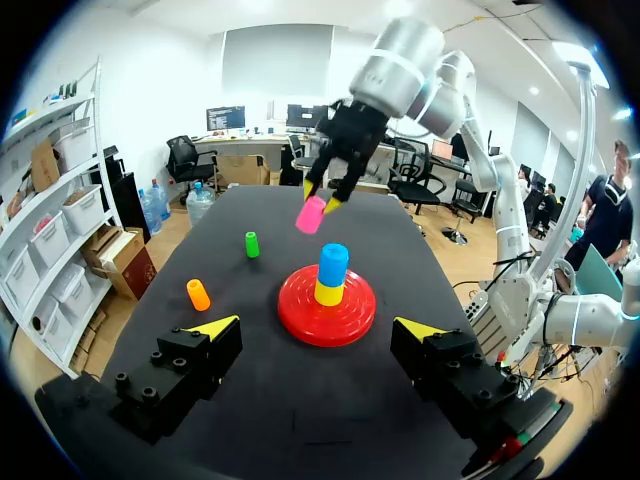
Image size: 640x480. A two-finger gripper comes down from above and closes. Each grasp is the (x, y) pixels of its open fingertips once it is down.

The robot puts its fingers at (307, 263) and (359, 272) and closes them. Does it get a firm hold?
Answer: Yes

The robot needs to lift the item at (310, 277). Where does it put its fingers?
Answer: [[306, 264], [360, 273]]

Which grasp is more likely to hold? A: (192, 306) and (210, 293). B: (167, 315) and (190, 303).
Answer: A

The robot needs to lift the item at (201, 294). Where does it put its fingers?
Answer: [[187, 302], [210, 290]]

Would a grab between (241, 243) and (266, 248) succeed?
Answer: Yes

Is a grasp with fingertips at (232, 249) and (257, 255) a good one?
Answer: No

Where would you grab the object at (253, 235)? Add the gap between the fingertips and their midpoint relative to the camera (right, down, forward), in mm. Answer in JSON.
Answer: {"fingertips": [[242, 248], [262, 244]], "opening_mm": 47, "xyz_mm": [-172, 4, 465]}

